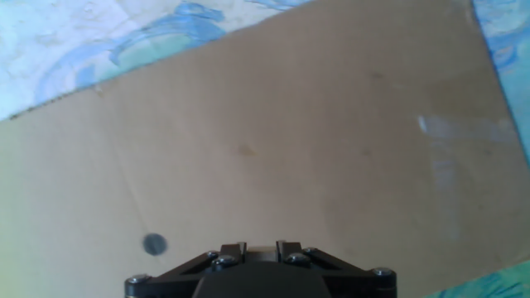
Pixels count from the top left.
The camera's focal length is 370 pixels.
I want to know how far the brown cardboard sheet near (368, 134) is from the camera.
roughly 34.7 centimetres
